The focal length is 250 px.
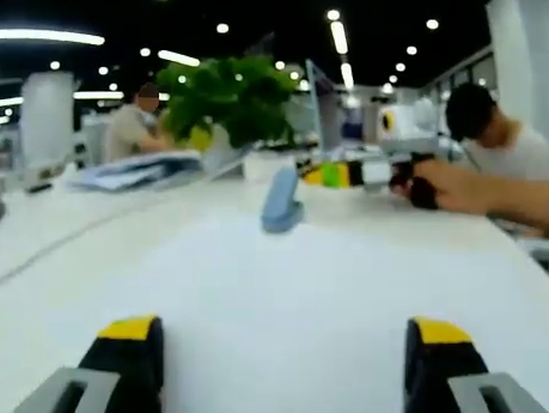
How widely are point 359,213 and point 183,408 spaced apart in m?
0.27

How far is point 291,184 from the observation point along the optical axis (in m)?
0.23

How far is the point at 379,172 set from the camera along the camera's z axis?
275 millimetres

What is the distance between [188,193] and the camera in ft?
1.33

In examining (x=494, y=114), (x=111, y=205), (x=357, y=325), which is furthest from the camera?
(x=494, y=114)

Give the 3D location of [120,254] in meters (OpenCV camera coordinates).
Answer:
(-0.138, 0.042, 0.196)

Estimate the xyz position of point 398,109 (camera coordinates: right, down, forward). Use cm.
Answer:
(15.6, -12.4, 28.1)

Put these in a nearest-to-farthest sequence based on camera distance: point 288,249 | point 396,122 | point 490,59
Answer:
1. point 288,249
2. point 396,122
3. point 490,59

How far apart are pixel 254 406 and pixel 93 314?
0.11 metres

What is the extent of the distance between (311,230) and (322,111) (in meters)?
0.42

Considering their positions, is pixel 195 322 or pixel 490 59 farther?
pixel 490 59

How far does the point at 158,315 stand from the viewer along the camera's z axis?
0.13m

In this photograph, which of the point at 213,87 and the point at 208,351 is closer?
the point at 208,351

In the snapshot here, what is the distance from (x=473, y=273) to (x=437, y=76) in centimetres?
642.7

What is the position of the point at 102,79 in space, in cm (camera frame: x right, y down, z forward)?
(-387.0, -274.3, 418.3)

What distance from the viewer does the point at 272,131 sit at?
1.568ft

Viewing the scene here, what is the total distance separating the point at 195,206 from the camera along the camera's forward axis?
13.10 inches

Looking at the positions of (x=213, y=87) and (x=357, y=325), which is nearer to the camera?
(x=357, y=325)

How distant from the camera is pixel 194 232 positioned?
24.8cm

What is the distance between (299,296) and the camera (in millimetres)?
149

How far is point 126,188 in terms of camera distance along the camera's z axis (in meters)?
0.42

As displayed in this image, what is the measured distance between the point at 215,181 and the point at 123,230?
0.26 metres

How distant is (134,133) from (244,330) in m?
1.37
